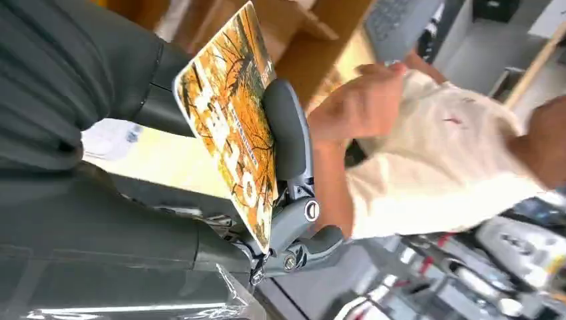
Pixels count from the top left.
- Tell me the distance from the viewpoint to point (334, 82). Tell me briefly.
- Point (334, 82) has a depth from the camera of 50.0 centimetres.
